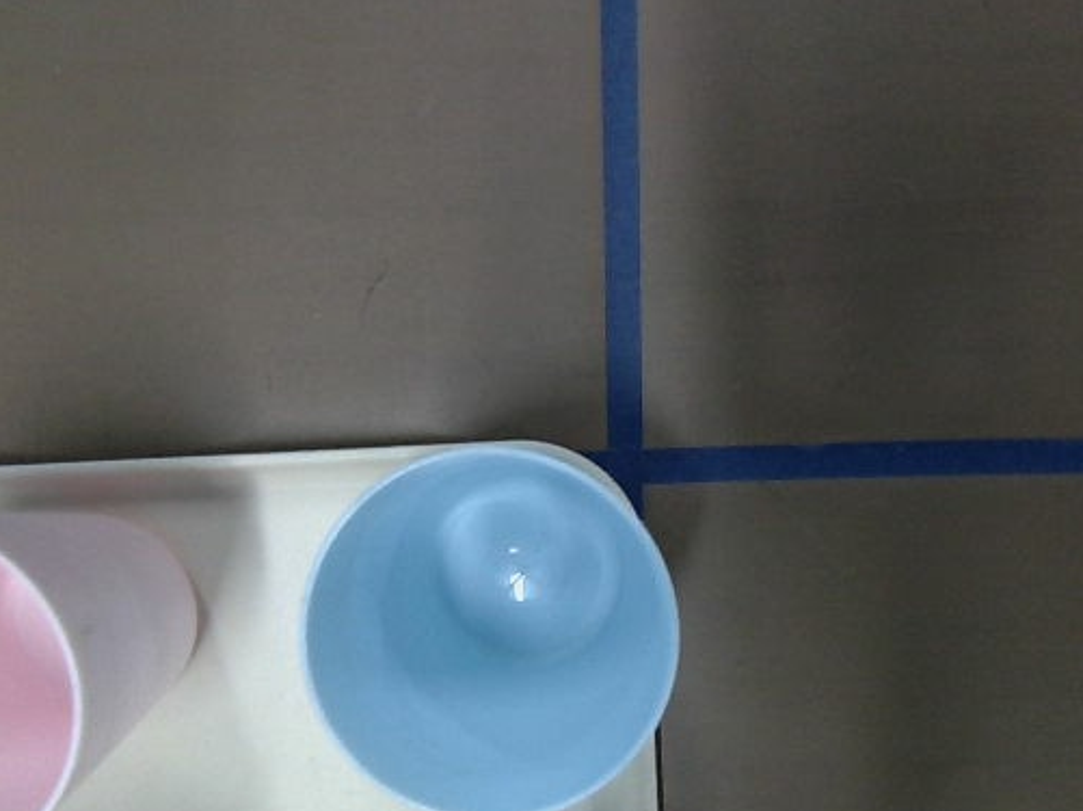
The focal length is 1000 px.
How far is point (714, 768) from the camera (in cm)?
29.2
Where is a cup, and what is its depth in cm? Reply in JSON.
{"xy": [493, 615], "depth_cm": 28.5}
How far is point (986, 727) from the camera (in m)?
0.291
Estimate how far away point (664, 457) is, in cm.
28.3
